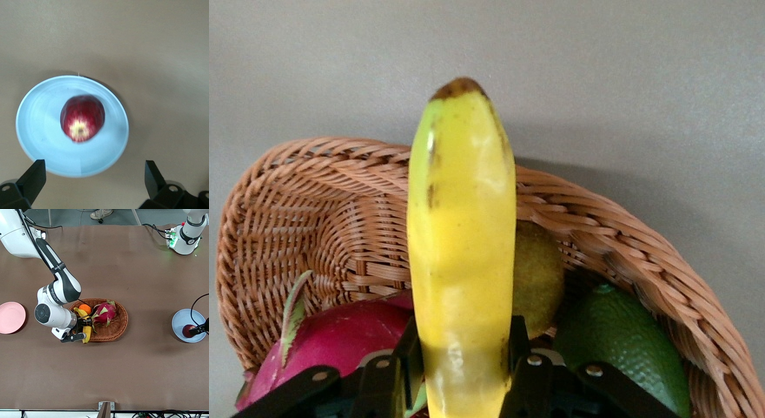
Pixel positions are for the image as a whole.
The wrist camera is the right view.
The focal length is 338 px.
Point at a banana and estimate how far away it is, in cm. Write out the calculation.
Pixel: (462, 262)
Endpoints: (408, 248), (514, 248)
Size in pixels = 514 − 408 = 106 px
Actual size ≈ 3.7 cm
Depth = focal length × actual size ÷ size in pixels = 338 × 3.7 ÷ 106 = 11.8 cm
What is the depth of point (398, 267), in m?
0.261
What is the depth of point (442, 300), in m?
0.116
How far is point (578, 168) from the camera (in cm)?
20.2
